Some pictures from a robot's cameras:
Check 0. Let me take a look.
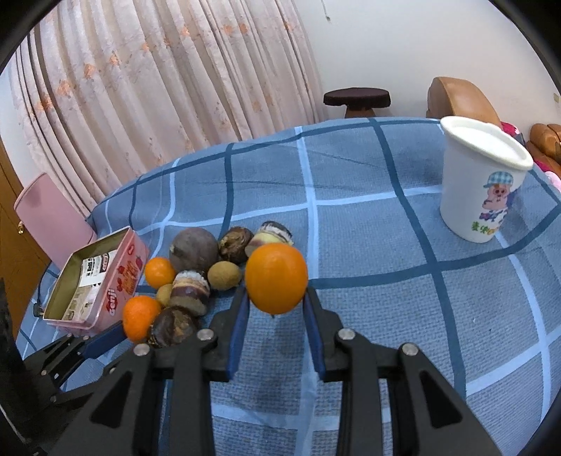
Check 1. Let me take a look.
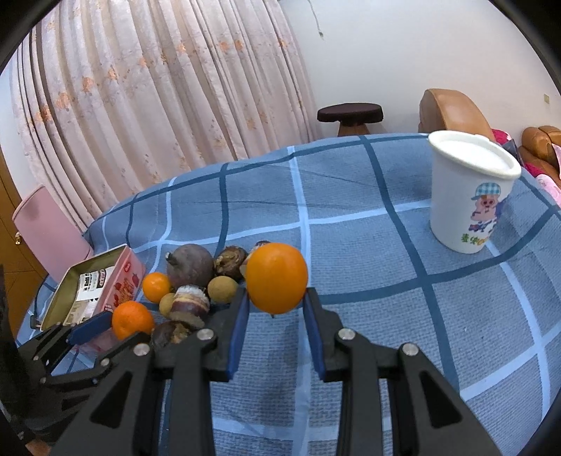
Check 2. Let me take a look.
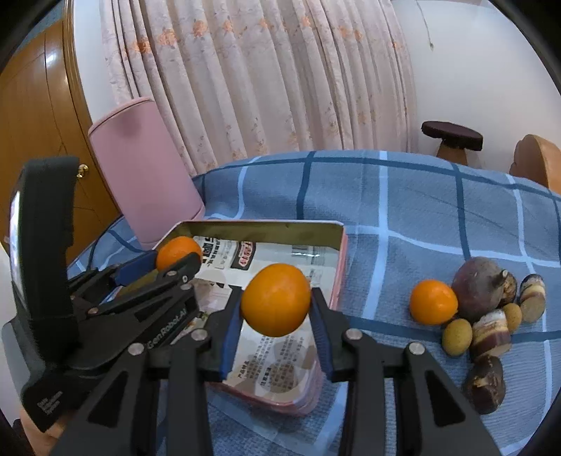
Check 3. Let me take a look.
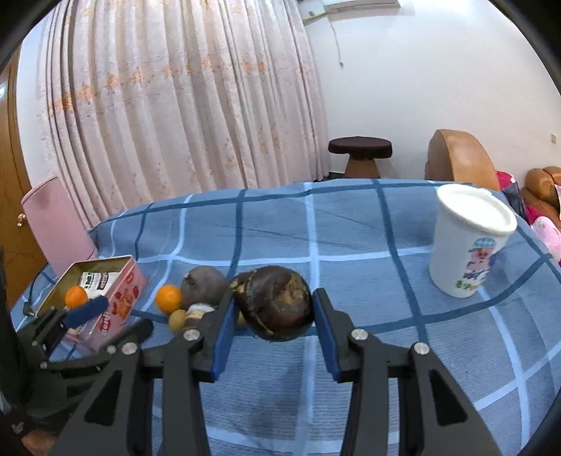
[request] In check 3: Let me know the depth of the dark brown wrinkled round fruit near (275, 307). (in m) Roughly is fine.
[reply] The camera's distance to the dark brown wrinkled round fruit near (275, 307) comes out to 0.10 m.
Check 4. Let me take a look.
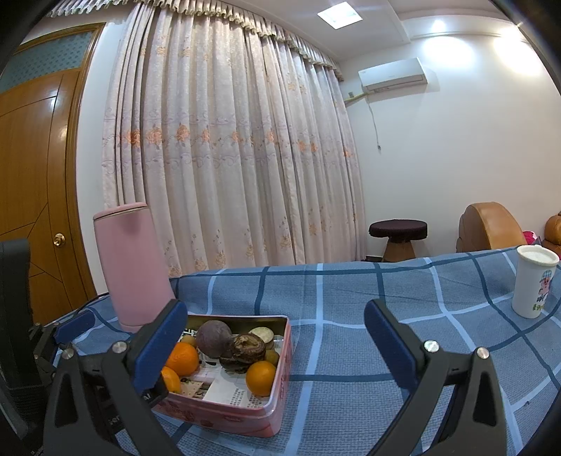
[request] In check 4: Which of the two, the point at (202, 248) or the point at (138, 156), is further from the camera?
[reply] Measured from the camera, the farther of the point at (202, 248) and the point at (138, 156) is the point at (202, 248).
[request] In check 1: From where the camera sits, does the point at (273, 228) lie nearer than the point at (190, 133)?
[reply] Yep
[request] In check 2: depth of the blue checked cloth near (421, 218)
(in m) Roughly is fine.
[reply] The camera sees the blue checked cloth near (421, 218) at a depth of 0.20 m.
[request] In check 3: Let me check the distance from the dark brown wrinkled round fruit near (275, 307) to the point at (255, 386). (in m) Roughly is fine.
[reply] Going straight from the dark brown wrinkled round fruit near (275, 307) to the point at (255, 386) covers 0.10 m.
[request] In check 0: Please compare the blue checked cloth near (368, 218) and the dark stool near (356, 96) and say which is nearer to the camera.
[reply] Checking the blue checked cloth near (368, 218) against the dark stool near (356, 96), the one with less depth is the blue checked cloth.
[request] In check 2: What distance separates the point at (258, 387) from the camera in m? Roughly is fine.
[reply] The distance between the lens and the point at (258, 387) is 0.13 m.
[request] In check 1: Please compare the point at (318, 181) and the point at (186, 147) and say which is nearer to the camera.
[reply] Of the two, the point at (318, 181) and the point at (186, 147), the one nearest the camera is the point at (318, 181).
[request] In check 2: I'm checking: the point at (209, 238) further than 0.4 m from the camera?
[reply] Nope
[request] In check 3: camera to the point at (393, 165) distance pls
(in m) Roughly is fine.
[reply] The z-distance from the camera to the point at (393, 165) is 2.04 m.
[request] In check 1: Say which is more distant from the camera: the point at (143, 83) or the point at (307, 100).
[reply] For the point at (143, 83) versus the point at (307, 100), the deeper object is the point at (307, 100).
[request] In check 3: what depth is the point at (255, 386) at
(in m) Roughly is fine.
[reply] The photo places the point at (255, 386) at a depth of 0.14 m.
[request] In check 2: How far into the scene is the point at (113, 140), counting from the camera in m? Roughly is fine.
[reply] Looking through the camera, the point at (113, 140) is about 0.21 m away.
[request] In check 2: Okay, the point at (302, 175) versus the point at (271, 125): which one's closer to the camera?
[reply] Depth-wise, of the point at (302, 175) and the point at (271, 125), the nearer is the point at (302, 175).
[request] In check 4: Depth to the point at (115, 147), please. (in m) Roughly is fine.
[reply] The photo places the point at (115, 147) at a depth of 0.71 m.
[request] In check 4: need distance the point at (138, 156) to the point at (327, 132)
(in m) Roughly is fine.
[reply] The distance separating the point at (138, 156) and the point at (327, 132) is roughly 1.77 m.
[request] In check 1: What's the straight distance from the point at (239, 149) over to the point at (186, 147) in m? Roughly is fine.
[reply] The Euclidean distance from the point at (239, 149) to the point at (186, 147) measures 0.41 m.
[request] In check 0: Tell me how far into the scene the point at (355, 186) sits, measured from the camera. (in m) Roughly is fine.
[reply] Judging by eye, the point at (355, 186) is 0.23 m from the camera.
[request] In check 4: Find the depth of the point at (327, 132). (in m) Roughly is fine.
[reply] The z-distance from the camera to the point at (327, 132) is 1.93 m.
